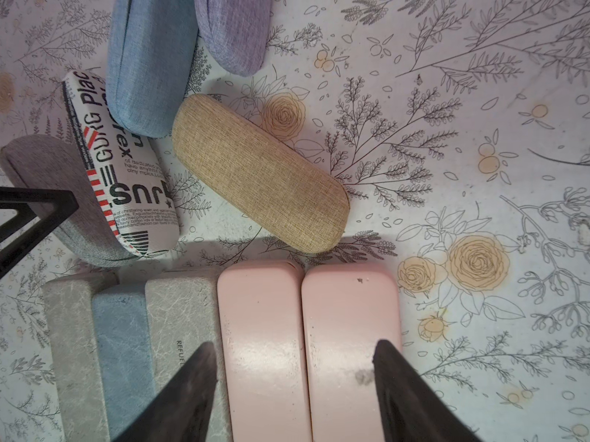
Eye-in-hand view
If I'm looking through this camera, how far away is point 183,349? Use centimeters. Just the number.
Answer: 21.2
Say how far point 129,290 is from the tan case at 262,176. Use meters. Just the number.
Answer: 0.165
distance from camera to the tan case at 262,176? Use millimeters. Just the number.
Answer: 184
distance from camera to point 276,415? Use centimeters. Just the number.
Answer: 20.4
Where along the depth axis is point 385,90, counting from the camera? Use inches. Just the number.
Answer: 7.7
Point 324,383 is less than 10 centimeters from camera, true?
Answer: no
